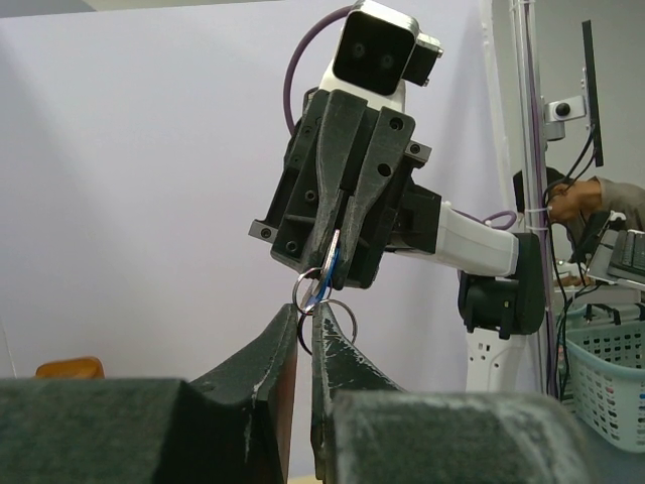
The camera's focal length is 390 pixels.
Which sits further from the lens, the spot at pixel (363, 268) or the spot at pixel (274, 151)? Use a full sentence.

In terms of distance to the camera, between the spot at pixel (274, 151) and the spot at pixel (363, 268) the larger belongs to the spot at pixel (274, 151).

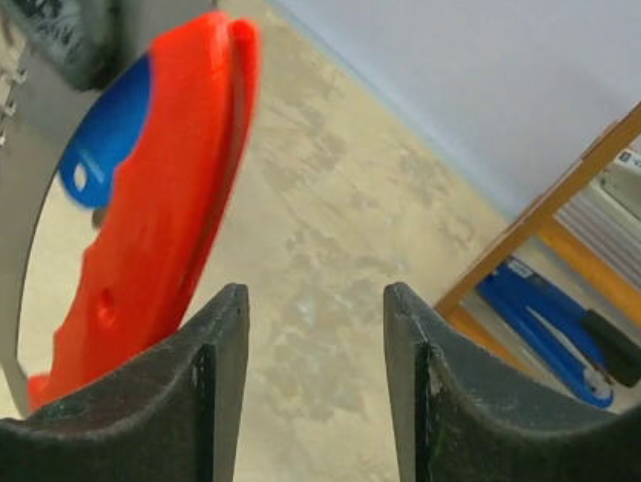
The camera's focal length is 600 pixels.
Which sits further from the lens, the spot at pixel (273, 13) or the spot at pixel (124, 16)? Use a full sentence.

In terms of distance to the camera, between the spot at pixel (124, 16) and the spot at pixel (273, 13) the larger belongs to the spot at pixel (273, 13).

